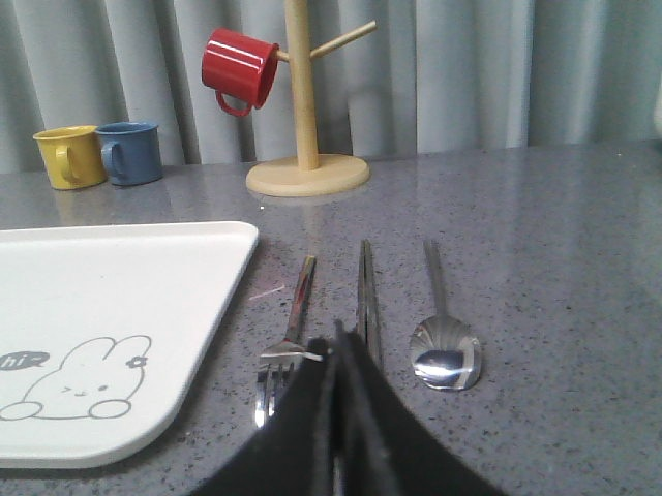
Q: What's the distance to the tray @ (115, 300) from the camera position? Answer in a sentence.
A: The tray @ (115, 300) sits about 36.1 cm away.
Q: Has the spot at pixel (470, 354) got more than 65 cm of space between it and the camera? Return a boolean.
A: false
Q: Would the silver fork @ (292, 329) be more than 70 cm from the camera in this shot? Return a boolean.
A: false
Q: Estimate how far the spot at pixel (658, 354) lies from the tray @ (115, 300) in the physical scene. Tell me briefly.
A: roughly 33.4 cm
